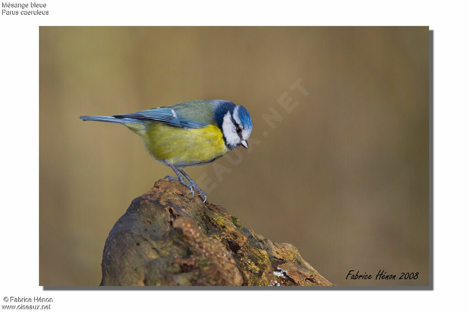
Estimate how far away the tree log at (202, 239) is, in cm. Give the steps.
Edges: (100, 284), (332, 285)
True span ≈ 15.1 cm
Span in the image = √((332 − 100)² + (285 − 284)²) = 232 px
Focal length ≈ 6960 px
Depth = focal length × true span / span in the image = 6960 × 15.1 / 232 = 453.0 cm
